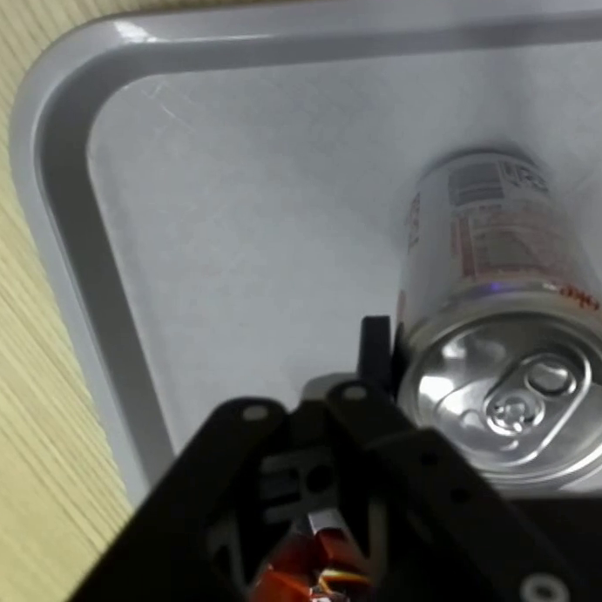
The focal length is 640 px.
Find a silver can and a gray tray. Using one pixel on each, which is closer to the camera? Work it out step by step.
Silver can: pixel (517, 382), depth ~ 14.5 cm
Gray tray: pixel (230, 132), depth ~ 22.0 cm
Compare the depths: 14.5 < 22.0
Answer: silver can
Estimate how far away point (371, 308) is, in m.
0.25
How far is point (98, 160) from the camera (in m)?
0.22
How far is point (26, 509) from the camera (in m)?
0.30
